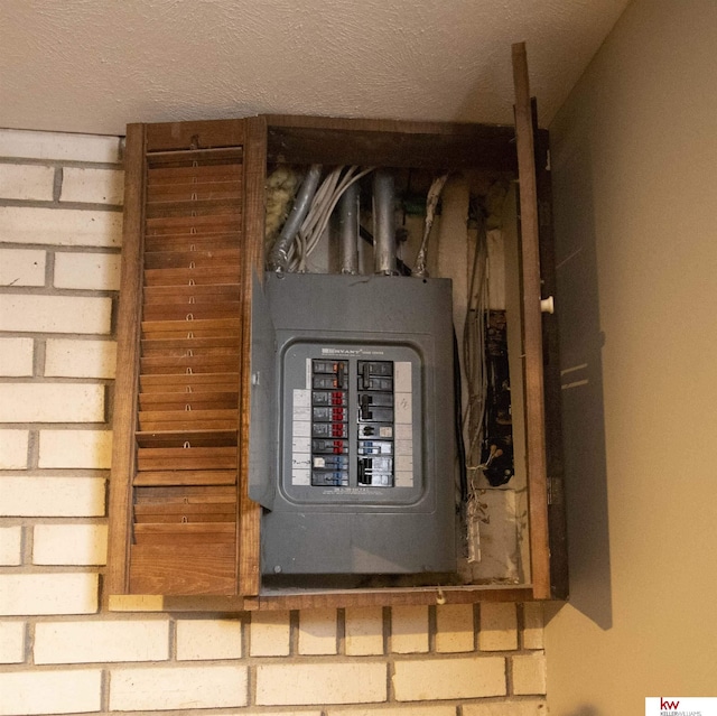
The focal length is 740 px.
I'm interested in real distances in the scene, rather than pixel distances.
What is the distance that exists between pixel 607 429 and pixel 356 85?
814mm

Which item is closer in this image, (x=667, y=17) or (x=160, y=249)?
(x=667, y=17)

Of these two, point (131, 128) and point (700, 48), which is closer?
point (700, 48)

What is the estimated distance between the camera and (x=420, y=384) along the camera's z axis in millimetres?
1568

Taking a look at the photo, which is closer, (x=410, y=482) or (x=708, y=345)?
(x=708, y=345)

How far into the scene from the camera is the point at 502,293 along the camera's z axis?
69.4 inches

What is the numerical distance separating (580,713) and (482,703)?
24cm

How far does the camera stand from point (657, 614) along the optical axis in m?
1.13

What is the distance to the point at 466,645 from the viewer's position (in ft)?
5.18

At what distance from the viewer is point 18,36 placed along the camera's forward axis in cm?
130

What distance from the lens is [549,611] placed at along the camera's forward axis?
157 cm

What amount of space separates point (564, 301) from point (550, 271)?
10cm

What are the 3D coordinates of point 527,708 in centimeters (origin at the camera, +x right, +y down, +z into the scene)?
(36, 74, 157)

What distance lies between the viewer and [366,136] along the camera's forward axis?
1.57m

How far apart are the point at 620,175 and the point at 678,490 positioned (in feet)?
1.82

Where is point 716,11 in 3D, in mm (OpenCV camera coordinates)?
(488, -472, 1014)

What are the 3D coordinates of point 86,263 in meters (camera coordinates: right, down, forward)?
(-0.59, -0.21, 1.62)

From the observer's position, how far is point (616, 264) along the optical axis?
1300 millimetres

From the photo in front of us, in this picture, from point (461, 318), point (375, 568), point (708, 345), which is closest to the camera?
point (708, 345)

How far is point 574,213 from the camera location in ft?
4.92

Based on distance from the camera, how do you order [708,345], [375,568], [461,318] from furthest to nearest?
1. [461,318]
2. [375,568]
3. [708,345]

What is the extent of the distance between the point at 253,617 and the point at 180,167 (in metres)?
0.95

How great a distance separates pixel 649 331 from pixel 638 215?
0.20 metres
